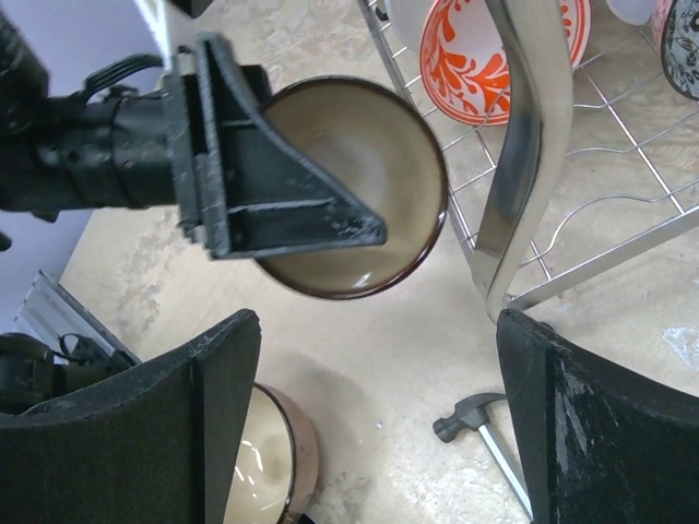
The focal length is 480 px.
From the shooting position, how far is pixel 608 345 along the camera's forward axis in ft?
0.985

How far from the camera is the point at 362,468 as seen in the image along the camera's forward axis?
14.74 inches

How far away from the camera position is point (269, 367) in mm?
458

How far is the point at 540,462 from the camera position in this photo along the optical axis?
0.357 feet

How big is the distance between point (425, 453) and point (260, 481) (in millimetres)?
139

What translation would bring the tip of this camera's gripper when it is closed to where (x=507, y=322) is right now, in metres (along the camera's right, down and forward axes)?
(0.039, 0.001, -0.009)

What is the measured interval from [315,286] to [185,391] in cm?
15.7

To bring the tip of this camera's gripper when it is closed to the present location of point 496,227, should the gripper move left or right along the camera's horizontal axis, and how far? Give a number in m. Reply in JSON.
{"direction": "right", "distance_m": 0.043}

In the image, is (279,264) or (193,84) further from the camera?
(279,264)

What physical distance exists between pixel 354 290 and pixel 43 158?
0.544 feet

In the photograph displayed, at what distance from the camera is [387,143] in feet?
0.789

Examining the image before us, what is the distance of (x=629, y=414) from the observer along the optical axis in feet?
0.225

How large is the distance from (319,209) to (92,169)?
0.376ft

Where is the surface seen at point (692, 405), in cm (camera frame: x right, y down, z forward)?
(5.5, 2.3, 7.1)

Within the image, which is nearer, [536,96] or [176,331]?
[536,96]

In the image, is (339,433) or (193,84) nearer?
(193,84)

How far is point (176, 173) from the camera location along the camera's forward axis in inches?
9.02

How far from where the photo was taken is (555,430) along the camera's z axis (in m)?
0.099

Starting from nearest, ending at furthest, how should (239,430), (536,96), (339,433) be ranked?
(536,96) < (239,430) < (339,433)

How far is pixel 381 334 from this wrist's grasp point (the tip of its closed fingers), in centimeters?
25.5

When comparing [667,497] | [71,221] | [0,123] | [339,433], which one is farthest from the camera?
[71,221]

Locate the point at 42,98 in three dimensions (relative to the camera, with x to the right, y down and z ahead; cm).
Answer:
(-14.1, -7.5, 22.8)

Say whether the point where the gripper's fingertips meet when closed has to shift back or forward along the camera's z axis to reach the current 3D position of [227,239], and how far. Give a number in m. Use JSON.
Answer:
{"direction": "forward", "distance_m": 0.075}

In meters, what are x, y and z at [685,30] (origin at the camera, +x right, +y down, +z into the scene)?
(0.181, -0.125, 0.242)

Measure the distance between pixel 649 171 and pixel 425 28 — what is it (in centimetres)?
18.3

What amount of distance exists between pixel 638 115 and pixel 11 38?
1.220 feet

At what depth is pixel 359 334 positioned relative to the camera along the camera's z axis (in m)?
0.411
